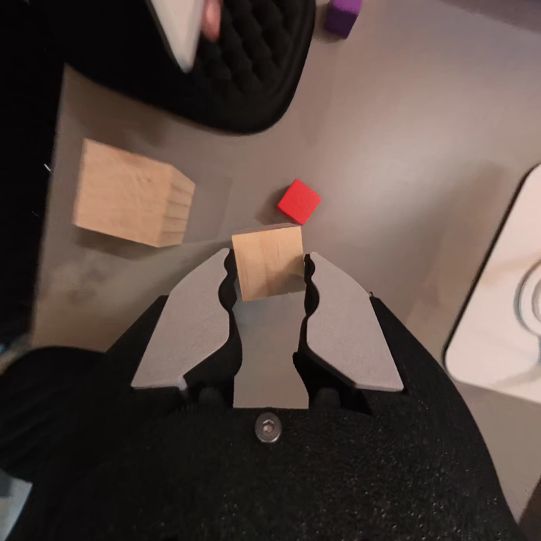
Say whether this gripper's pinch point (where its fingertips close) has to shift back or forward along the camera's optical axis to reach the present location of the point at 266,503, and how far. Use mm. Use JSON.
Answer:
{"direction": "back", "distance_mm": 104}

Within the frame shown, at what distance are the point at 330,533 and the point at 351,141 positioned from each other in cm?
22.4

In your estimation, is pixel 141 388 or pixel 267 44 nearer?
pixel 141 388

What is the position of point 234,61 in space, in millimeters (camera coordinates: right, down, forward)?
(-25, -146, 158)

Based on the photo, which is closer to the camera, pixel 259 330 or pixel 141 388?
pixel 141 388

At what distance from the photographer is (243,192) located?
191mm

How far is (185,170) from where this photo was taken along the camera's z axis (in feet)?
0.61

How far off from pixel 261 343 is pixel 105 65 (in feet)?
0.79

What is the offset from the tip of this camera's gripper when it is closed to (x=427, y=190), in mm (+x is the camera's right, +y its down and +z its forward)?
(140, -62, 59)

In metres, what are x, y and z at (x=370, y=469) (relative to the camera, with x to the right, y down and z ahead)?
(0.019, 0.038, 0.044)

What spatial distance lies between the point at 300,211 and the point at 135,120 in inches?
5.76

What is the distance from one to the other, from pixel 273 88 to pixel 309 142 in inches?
1.83

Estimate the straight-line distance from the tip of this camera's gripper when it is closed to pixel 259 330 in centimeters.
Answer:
9.6

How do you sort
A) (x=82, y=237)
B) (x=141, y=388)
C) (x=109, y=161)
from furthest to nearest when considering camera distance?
(x=82, y=237) > (x=109, y=161) > (x=141, y=388)

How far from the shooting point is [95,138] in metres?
0.18

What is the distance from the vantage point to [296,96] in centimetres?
18.2

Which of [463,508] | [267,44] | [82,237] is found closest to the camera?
[463,508]

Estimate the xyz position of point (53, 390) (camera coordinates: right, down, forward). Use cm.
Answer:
(-17.8, 9.8, 18.6)

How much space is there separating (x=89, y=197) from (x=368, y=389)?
17.2 centimetres

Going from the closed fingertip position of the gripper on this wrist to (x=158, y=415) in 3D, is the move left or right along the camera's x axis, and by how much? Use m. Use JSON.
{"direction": "left", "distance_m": 0.027}

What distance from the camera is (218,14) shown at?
0.326 ft

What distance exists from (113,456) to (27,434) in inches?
9.76

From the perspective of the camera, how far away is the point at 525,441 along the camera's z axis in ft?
0.85

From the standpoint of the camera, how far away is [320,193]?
0.644 ft

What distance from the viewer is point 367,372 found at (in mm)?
65

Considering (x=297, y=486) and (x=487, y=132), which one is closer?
(x=297, y=486)

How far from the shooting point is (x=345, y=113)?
0.19m
